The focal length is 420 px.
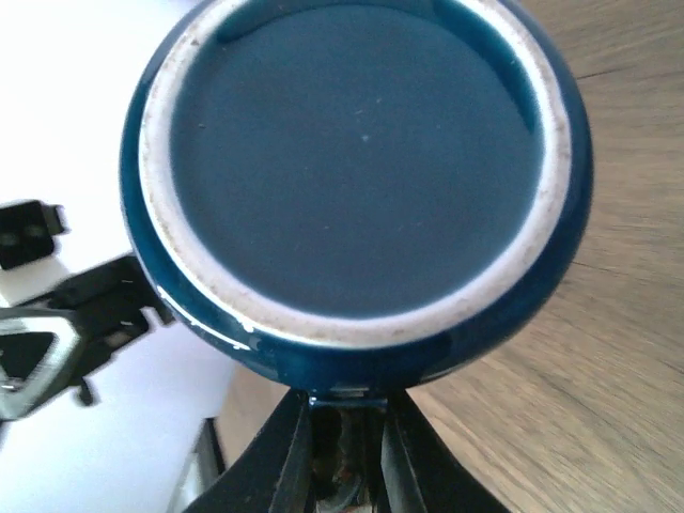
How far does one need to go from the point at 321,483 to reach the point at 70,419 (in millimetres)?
831

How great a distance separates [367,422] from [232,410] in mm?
706

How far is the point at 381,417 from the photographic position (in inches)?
3.13

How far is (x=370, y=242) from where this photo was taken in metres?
0.065

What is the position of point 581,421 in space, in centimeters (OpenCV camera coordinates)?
(14.3, 9.8, 24.4)

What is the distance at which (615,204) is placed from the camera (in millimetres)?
262

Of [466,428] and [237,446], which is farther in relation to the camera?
[237,446]

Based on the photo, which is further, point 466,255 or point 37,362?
point 37,362

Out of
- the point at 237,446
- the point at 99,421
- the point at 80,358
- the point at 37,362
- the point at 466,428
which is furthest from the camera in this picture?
the point at 99,421

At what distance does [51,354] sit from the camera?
0.233 meters

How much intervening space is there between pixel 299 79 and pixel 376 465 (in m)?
0.076

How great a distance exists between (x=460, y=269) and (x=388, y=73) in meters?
0.037

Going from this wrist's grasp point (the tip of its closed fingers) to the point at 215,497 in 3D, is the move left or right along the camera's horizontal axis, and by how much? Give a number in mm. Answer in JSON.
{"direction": "left", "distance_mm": 17}

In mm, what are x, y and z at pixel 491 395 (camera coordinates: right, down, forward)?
(109, 101, 300)

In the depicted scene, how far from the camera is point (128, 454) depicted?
2.603 feet

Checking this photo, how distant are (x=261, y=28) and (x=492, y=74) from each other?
42mm

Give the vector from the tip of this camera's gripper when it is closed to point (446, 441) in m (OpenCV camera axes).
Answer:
(0.081, 0.110, 0.227)

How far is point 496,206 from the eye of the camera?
0.216 feet

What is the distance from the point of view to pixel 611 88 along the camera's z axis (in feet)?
0.935

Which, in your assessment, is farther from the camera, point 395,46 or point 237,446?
point 237,446

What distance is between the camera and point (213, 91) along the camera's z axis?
0.234ft

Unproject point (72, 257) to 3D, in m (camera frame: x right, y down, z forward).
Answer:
(-0.427, 0.001, 0.659)

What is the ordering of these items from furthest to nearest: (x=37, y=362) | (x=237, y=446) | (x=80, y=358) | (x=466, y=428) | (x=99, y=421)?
1. (x=99, y=421)
2. (x=237, y=446)
3. (x=466, y=428)
4. (x=80, y=358)
5. (x=37, y=362)

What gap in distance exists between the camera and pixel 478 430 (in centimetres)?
30.2

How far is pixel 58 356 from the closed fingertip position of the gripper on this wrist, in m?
0.210

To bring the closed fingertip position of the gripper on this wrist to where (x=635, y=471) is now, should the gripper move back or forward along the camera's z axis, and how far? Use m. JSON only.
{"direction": "forward", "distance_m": 0.121}

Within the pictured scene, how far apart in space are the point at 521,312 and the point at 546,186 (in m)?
0.020
